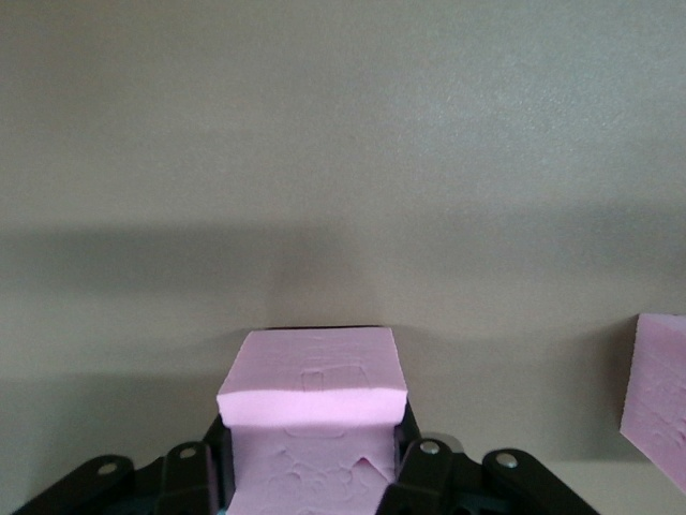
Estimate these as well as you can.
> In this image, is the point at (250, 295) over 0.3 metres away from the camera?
no
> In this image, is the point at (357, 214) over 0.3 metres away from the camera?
no
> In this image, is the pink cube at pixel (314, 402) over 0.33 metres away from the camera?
no
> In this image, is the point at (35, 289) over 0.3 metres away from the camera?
no
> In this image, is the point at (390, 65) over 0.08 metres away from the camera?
yes
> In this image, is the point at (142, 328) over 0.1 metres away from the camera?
yes
